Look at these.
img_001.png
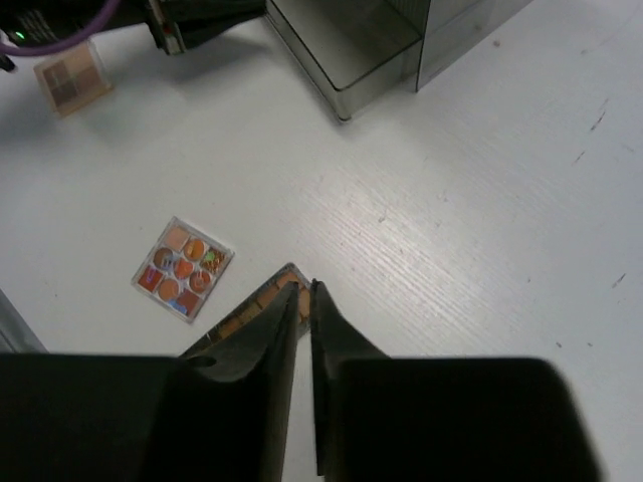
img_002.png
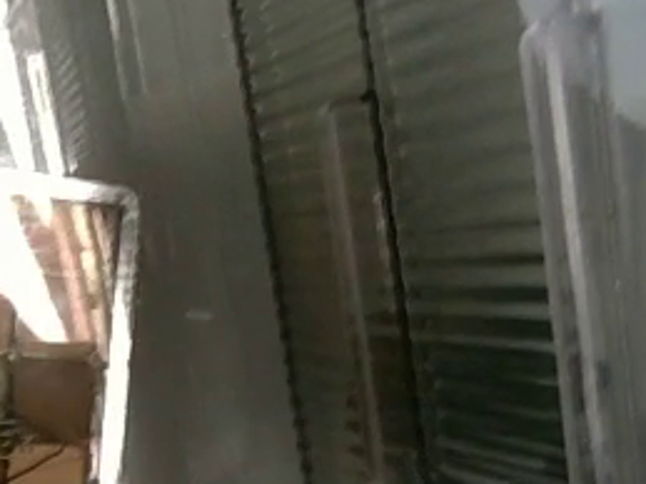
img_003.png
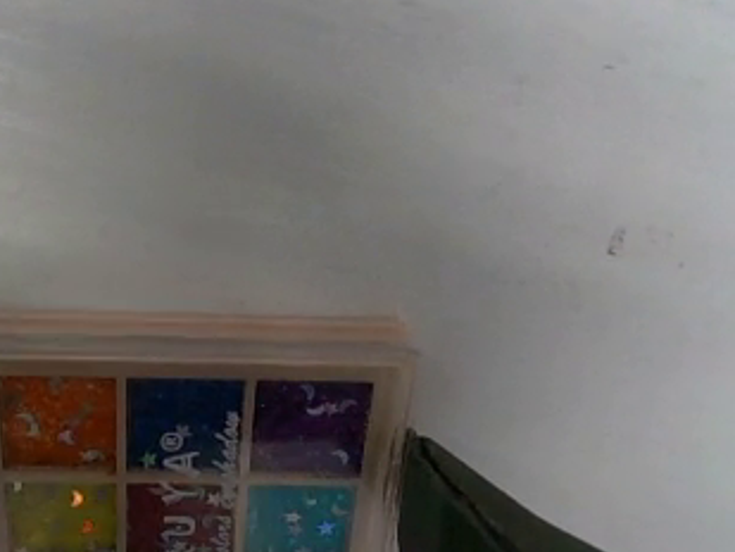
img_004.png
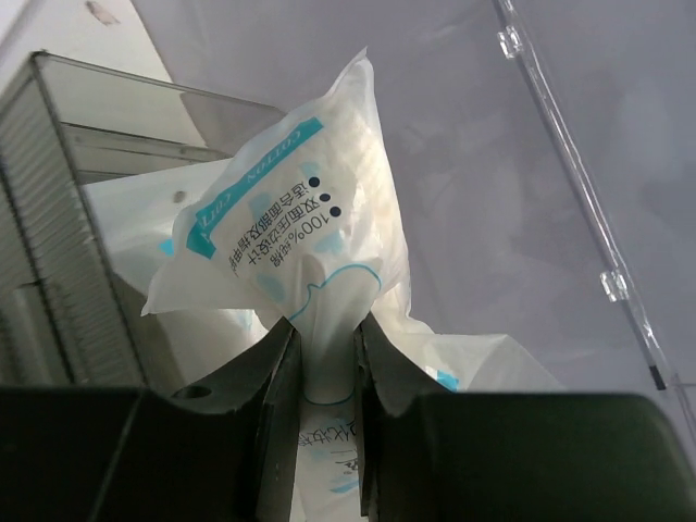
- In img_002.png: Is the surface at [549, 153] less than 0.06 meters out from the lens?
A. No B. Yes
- A
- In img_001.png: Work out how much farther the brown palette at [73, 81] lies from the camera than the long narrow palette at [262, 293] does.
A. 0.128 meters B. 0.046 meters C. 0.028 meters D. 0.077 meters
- D
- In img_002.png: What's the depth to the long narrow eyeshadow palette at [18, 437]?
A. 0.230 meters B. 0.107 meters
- A
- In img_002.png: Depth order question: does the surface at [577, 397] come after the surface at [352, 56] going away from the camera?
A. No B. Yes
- A
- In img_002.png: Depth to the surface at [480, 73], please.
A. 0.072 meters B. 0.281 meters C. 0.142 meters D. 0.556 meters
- C
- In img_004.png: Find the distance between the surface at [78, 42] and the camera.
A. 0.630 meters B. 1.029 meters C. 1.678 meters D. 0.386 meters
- D
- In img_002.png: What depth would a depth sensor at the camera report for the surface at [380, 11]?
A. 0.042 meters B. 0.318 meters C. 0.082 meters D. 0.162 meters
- D
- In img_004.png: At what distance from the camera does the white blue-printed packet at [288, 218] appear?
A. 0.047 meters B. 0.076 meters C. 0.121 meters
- C
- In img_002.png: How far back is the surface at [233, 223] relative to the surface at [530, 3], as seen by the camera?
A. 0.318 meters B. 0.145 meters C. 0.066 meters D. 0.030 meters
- B
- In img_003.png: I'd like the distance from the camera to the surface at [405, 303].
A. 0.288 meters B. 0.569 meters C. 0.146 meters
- C
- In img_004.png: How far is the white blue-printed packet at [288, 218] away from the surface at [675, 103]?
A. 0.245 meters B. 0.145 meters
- A
